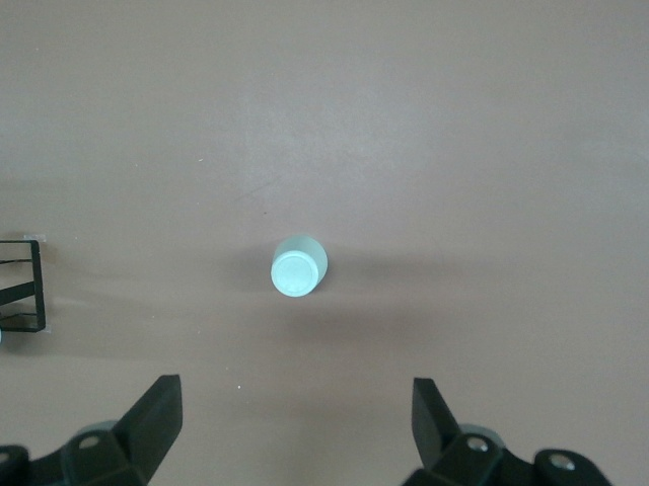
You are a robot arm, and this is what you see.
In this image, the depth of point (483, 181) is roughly 52 centimeters.
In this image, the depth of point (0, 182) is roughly 54 centimeters.
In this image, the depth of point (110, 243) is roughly 55 centimeters.
